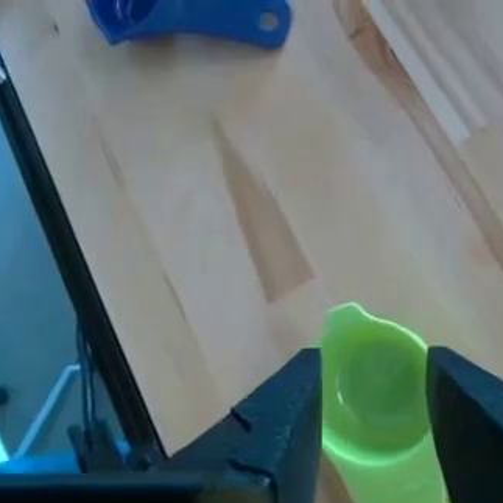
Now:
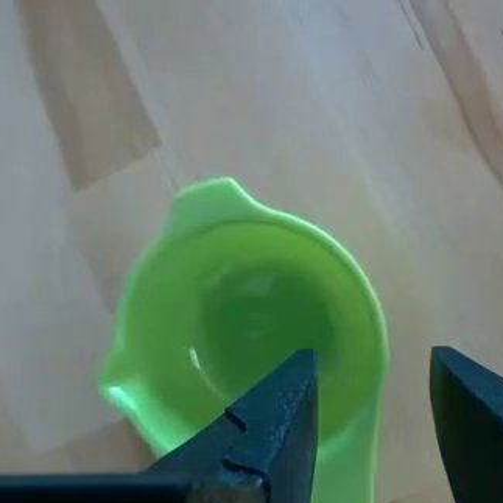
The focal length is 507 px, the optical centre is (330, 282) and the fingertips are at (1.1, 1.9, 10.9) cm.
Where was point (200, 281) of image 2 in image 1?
[341, 357]
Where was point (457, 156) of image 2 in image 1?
[488, 272]
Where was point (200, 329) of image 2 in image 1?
[343, 384]
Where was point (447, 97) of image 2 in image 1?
[479, 236]
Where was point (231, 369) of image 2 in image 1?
[361, 407]
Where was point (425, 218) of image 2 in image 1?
[472, 312]
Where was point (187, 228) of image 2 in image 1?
[332, 331]
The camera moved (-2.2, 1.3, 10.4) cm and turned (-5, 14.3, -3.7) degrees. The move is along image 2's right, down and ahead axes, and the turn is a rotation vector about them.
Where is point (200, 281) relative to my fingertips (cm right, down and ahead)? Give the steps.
Match in image 1: (341, 357)
Lens distortion: small
With the camera's turn undone = (341, 357) rotated by (5, -14.3, 3.7) degrees = (209, 310)
Disparity in y = 310 - 281 = 29 px
Pixels from centre = 310 - 282 = 28 px
Depth = (focal length · move down - pixels from centre · move ahead) / disparity = (507 · 1.3 - 28 · 10.4) / 29 = (659.1 - 291.2) / 29 = 367.9 / 29 = 12.7 cm
Right of the camera = (x - centre x) · depth / focal length = (200 - 330) · 12.7 / 507 = -3.3 cm
Down from the camera = (y - centre y) · depth / focal length = (281 - 282) · 12.7 / 507 = 0.0 cm
From the fingertips = (right, down, depth) - fingertips = (-3.3, 0.0, 12.7) - (1.1, 1.9, 10.9) = (-4.4, -1.9, 1.8) cm
Between the fingers? no
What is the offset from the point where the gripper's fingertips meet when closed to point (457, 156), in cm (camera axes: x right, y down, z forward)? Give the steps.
Match in image 1: (488, 272)
Lens distortion: small
With the camera's turn undone = (488, 272) rotated by (5, -14.3, 3.7) degrees = (359, 235)
Disparity in x = 359 - 457 = -98 px
Pixels from centre = 359 - 330 = 29 px
Depth = (focal length · move right - pixels from centre · move ahead) / disparity = (507 · (-2.2) - 29 · 10.4) / (-98) = (-1115.4 - 301.6) / (-98) = -1417 / (-98) = 14.5 cm
Right of the camera = (x - centre x) · depth / focal length = (457 - 330) · 14.5 / 507 = 3.6 cm
Down from the camera = (y - centre y) · depth / focal length = (156 - 282) · 14.5 / 507 = -3.6 cm
From the fingertips = (right, down, depth) - fingertips = (3.6, -3.6, 14.5) - (1.1, 1.9, 10.9) = (2.5, -5.5, 3.6) cm
Between the fingers? no
